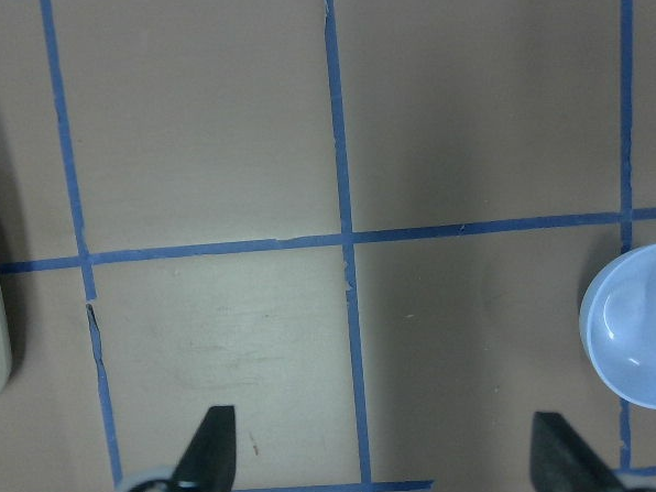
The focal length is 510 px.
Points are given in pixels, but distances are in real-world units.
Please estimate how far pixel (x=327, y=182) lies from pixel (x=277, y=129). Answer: 2.5 inches
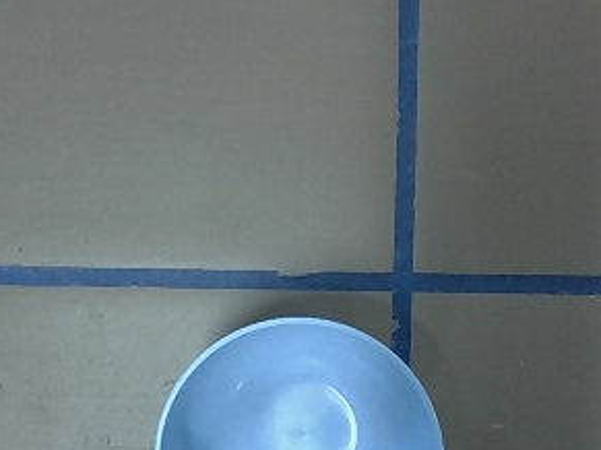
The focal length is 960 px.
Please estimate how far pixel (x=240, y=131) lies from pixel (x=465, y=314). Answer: 5.9 inches
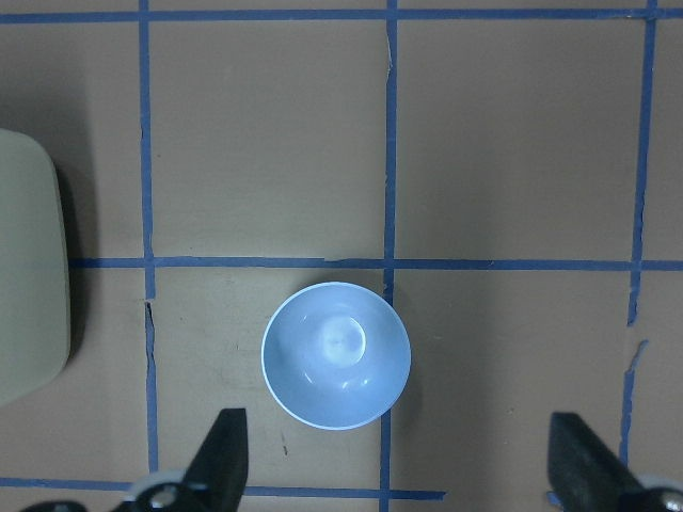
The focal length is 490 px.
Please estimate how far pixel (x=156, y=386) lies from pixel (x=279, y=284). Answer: 6.7 inches
